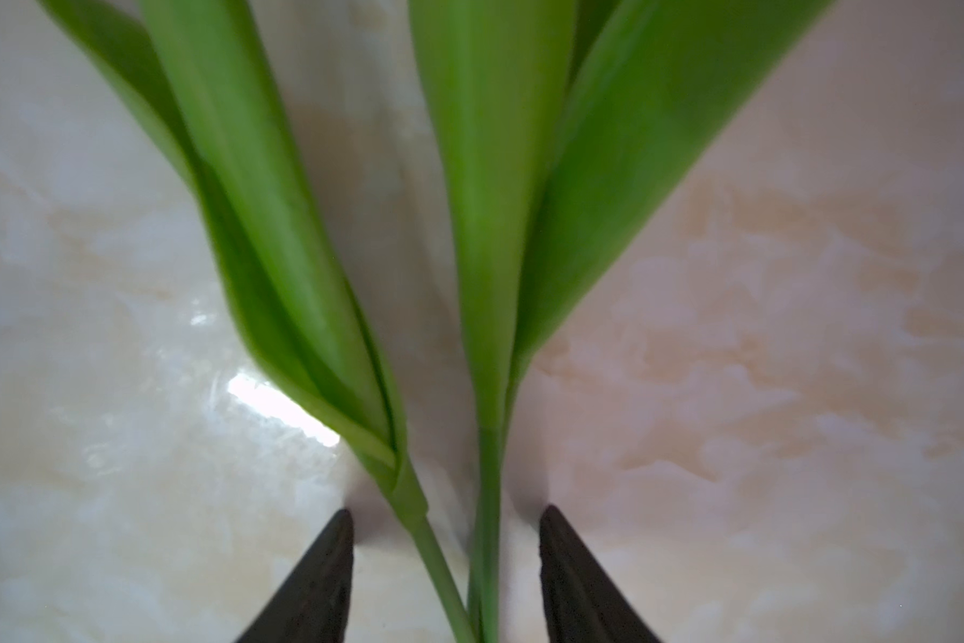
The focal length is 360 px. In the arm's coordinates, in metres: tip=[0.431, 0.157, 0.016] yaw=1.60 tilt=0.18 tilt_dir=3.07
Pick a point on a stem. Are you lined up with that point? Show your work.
Stem: pixel (428, 547)
Where the gripper would land: (441, 518)
Error right in the image ≈ -0.003 m
Error up in the image ≈ -0.008 m
Image right, in the arm's axes = (cos(yaw), sin(yaw)) = (cos(1.60), sin(1.60)) = (-0.029, 1.000)
Image up, in the arm's axes = (-sin(yaw), cos(yaw)) = (-1.000, -0.029)
Move = error right × image right + error up × image up = -0.003 × (-0.029, 1.000) + (-0.008) × (-1.000, -0.029) = (0.008, -0.003) m
Goal = tip + move = (0.431, 0.157) + (0.008, -0.003) = (0.439, 0.154) m
Length of the move = √(0.008² + (-0.003)²) = 0.009 m
Lined up (within 0.02 m)? 0.009 < 0.02, so yes
